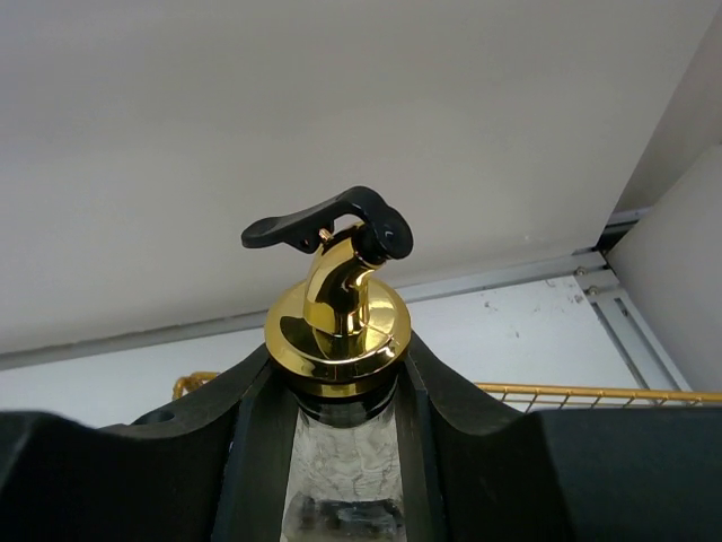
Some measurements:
line length the point at [230, 497] to the point at [309, 404] (cm) ... 4.5
the point at [230, 497] depth estimate (cm) ... 7.0
distance camera to the point at [253, 37] (cm) ... 29.4
direct distance the point at [253, 37]–the point at [396, 288] (cm) ... 30.6
d(the point at [593, 119], the point at [353, 303]) (cm) ... 39.1
proximity winner the point at [353, 303] vs the point at [593, 119] ... point at [353, 303]
estimated depth of the point at [396, 288] (cm) ... 52.0
measured depth of the point at [309, 404] (cm) ... 11.5
